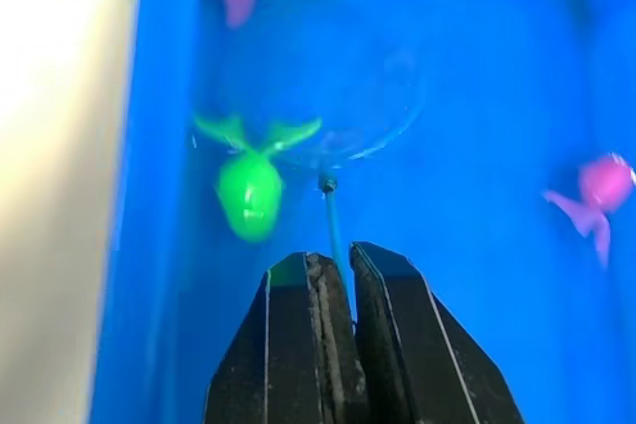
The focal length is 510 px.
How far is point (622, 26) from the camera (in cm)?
19.4
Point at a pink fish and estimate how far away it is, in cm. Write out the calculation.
Position in the image: (605, 179)
Opposite edges: (576, 228), (635, 177)
Size in the image = √((635 − 576)² + (228 − 177)²) = 78 px
Actual size ≈ 2.7 cm
Depth = focal length × actual size / size in the image = 510 × 2.7 / 78 = 17.7 cm
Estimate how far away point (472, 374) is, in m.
0.061
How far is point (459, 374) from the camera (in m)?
0.061
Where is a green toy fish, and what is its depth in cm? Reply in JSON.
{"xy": [248, 188], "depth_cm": 13.4}
